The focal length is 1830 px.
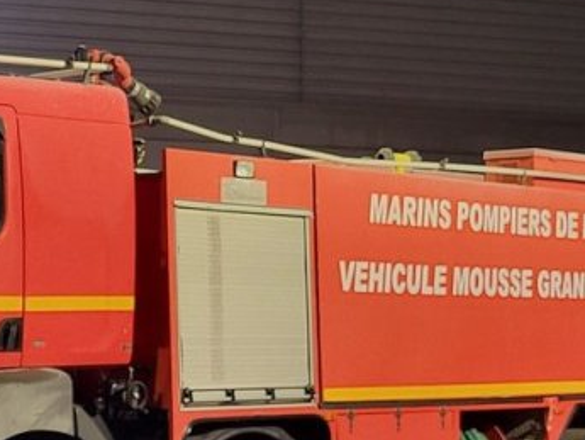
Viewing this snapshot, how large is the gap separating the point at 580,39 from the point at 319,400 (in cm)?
1795

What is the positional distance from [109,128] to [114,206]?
16.7 inches

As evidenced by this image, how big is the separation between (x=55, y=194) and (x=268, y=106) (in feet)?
52.8

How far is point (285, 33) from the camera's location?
25.3 metres

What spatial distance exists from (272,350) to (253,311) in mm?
261

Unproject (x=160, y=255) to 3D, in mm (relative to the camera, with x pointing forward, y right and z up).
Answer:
(9840, -713, -192)

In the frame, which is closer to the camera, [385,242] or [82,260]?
[82,260]

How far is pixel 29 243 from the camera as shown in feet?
30.1

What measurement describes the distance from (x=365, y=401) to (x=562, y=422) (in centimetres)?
224

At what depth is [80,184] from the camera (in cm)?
945

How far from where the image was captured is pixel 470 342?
11857 millimetres

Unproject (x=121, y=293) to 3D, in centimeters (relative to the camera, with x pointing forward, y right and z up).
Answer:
(958, -90, -38)

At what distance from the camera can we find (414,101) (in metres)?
26.2

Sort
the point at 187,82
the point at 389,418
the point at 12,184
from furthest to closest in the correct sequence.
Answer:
the point at 187,82, the point at 389,418, the point at 12,184

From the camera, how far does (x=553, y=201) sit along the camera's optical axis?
12795 millimetres

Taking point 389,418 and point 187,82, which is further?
point 187,82

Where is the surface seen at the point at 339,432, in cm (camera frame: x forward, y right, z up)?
(1074, 28, -124)

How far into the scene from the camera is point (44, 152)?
30.6 feet

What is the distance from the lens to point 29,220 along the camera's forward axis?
30.1 feet

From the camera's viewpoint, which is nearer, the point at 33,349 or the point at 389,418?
the point at 33,349

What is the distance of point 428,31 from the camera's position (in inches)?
1036

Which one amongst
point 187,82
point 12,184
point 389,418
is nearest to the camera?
point 12,184

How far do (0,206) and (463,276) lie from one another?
3781 millimetres
